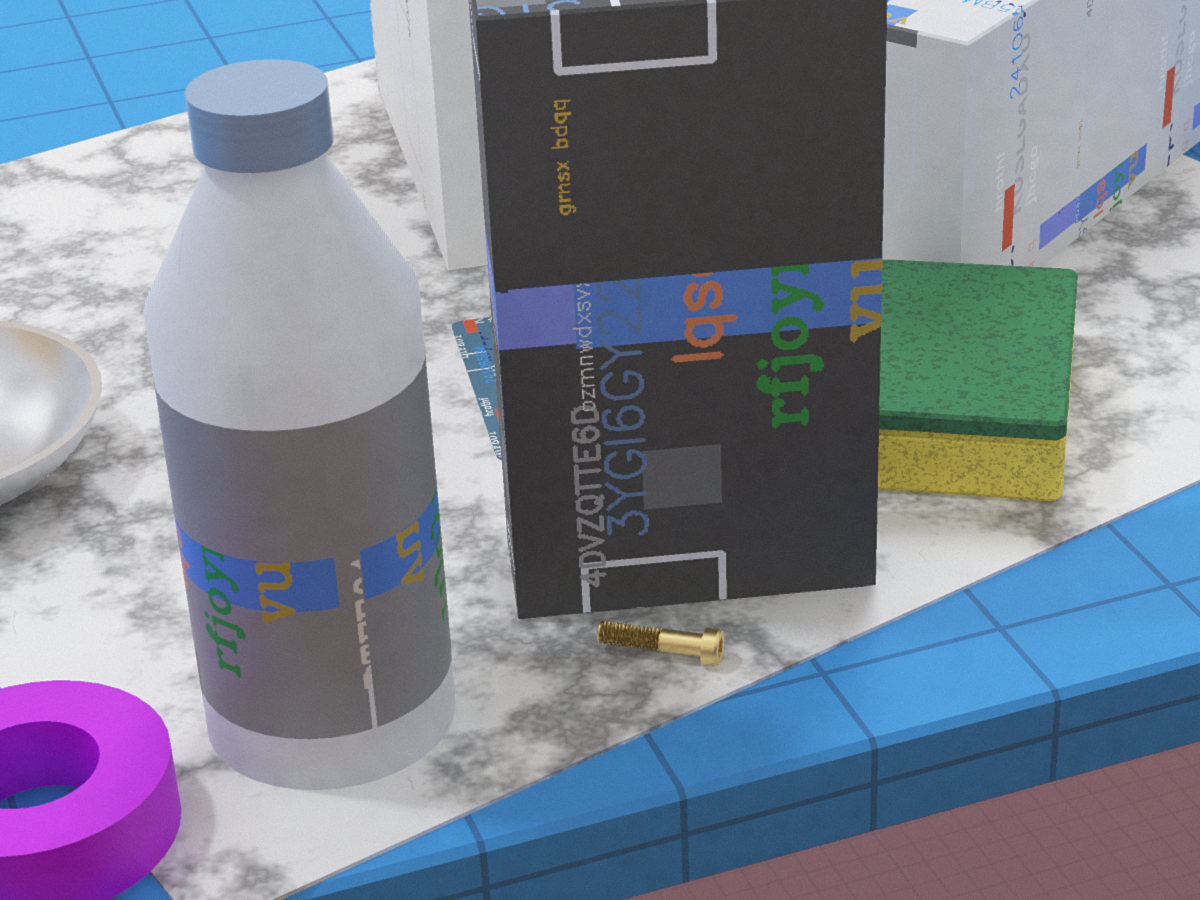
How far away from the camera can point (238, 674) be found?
56.9 centimetres

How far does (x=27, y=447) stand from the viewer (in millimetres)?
713

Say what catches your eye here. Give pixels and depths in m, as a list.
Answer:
- bottle [299,448]: 0.533 m

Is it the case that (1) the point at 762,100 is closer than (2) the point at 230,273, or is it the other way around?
(2) the point at 230,273

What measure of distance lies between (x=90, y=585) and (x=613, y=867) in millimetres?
171

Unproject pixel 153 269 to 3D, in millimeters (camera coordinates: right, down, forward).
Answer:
(-147, -59, 818)

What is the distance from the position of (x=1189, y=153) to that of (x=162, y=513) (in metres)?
0.39

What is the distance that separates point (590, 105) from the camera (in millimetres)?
566

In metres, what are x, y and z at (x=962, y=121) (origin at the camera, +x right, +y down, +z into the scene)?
(0.105, -0.095, 0.721)

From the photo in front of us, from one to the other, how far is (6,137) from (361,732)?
423 millimetres

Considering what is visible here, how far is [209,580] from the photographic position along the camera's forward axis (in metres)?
0.56

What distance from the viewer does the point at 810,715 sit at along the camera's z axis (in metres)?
0.60

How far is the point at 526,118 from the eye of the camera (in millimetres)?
566

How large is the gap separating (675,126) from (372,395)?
0.10 m

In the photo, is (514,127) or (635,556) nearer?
(514,127)

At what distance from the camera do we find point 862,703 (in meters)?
0.60

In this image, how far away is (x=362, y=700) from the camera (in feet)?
1.87
